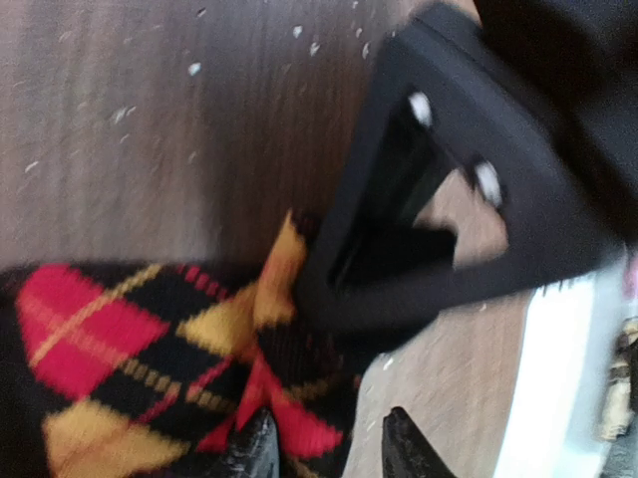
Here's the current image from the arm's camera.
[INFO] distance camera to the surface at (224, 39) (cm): 9.3
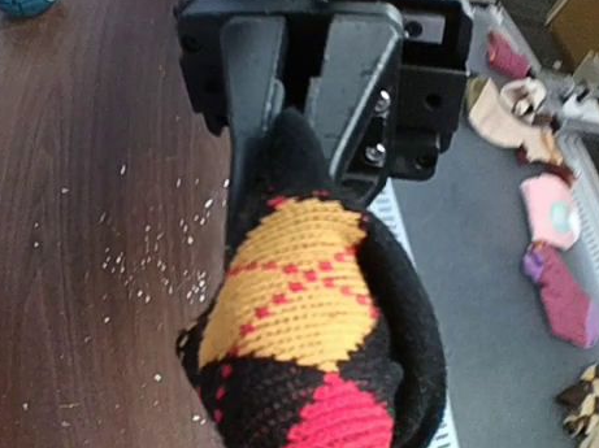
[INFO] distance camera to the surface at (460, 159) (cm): 58.1
